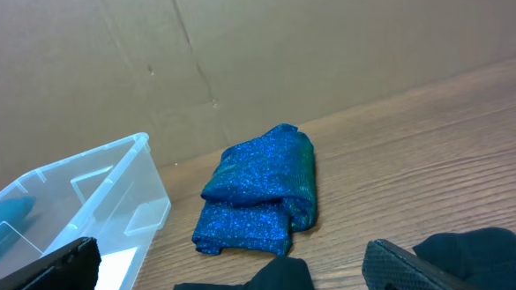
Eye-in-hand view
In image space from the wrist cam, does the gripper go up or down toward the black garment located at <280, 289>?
down

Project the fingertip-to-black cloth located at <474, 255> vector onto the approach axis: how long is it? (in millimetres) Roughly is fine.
around 112 mm

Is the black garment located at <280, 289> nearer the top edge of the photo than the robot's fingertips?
no

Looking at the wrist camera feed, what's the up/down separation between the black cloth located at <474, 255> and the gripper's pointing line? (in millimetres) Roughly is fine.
down: 112 mm

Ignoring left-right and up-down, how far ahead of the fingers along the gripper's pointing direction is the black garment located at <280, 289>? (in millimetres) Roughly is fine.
around 120 mm

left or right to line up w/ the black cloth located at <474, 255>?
right

